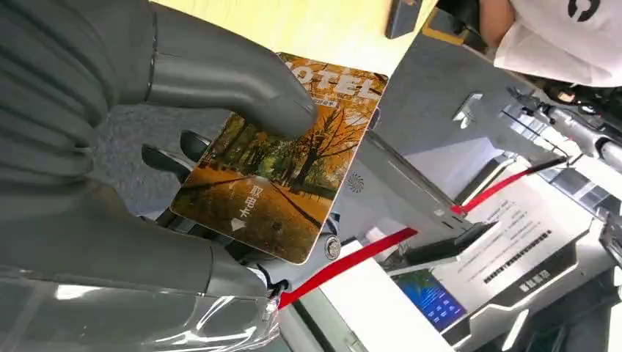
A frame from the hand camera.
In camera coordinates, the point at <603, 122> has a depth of 1589mm.
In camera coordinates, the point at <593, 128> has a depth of 1529mm.
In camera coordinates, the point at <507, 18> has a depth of 791mm.
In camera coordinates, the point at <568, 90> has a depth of 1654mm.
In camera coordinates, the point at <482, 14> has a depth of 814mm.
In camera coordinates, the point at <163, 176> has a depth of 1454mm.
